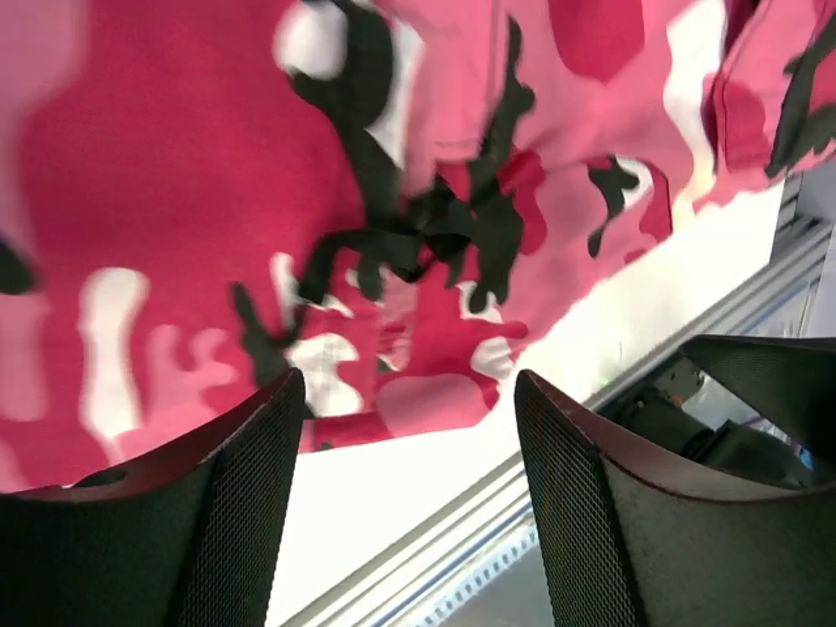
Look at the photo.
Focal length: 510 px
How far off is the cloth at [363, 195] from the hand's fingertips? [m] Right now, the cloth is 0.096 metres from the gripper tips.
